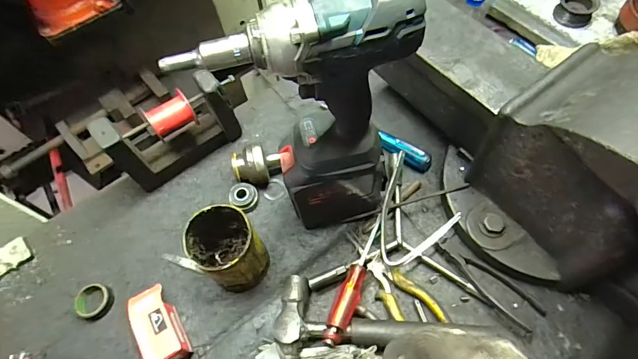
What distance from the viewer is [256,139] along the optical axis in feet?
2.030

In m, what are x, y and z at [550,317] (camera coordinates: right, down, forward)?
(0.280, 0.166, 0.474)

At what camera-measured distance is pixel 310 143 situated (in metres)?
0.402

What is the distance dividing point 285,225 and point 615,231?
0.374 m

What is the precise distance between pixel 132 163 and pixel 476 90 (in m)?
0.440

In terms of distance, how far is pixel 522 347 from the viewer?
45.3cm

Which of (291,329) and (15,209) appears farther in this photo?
(15,209)

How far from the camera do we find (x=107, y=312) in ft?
1.657

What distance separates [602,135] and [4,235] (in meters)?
0.871

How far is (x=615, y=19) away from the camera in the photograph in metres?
0.642

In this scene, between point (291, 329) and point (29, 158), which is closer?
point (291, 329)

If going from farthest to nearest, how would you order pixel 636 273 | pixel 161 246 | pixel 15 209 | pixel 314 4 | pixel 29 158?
pixel 29 158
pixel 15 209
pixel 161 246
pixel 636 273
pixel 314 4

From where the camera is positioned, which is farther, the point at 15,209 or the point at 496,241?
the point at 15,209

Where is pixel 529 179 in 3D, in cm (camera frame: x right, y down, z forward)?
(22.7, 0.0, 41.7)

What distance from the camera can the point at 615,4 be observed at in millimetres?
660

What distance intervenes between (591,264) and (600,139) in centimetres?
18.1

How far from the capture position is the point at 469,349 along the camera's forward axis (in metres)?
0.253

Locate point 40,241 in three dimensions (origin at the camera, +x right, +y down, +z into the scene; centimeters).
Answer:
(-38.8, 8.5, 55.2)

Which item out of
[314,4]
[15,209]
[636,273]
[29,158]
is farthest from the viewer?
[29,158]

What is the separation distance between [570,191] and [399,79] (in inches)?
10.82

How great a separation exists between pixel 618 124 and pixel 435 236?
242 millimetres

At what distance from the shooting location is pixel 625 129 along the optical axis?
11.66 inches

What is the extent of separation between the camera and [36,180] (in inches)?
39.07
